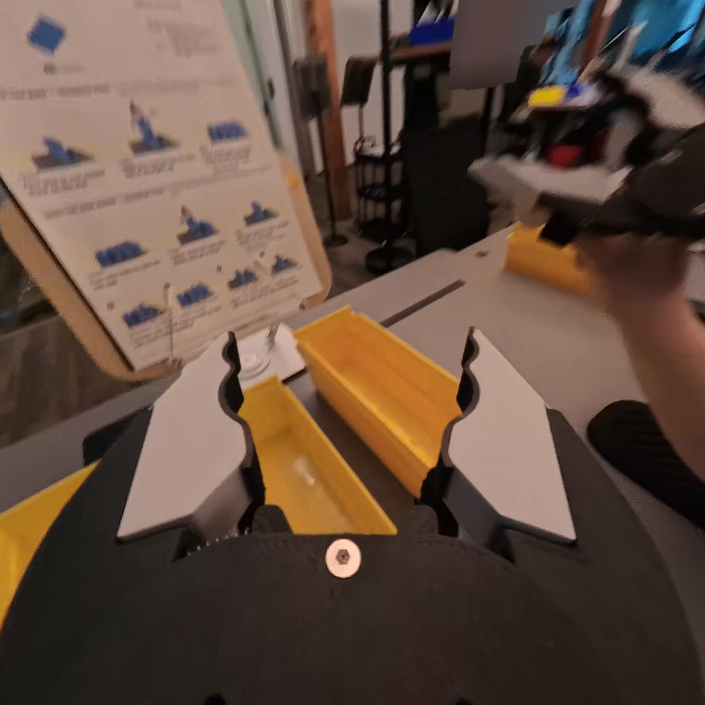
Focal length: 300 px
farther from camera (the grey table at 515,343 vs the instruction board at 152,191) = The grey table.
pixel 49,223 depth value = 30.7 centimetres.
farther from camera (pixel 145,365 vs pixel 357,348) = Pixel 357,348.
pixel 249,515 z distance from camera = 31.8 centimetres.
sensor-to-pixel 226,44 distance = 36.2 centimetres.
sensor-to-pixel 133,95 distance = 32.5 centimetres.
